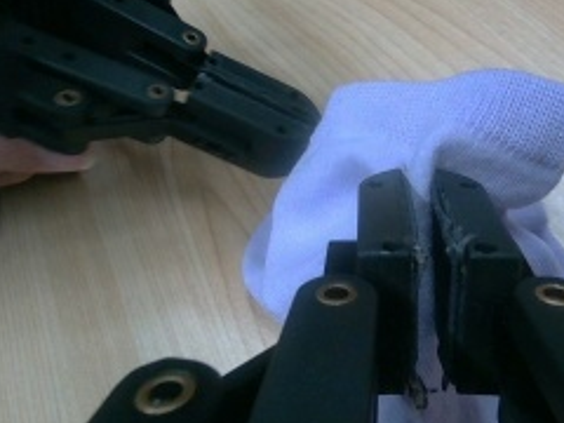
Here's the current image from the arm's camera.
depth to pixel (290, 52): 23.5 centimeters
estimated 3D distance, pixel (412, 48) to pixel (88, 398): 18.0 centimeters
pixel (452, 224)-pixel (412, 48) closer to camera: pixel (452, 224)
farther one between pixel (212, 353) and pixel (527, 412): pixel (212, 353)
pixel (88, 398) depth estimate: 19.0 centimeters
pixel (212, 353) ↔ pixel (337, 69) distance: 12.5 centimeters
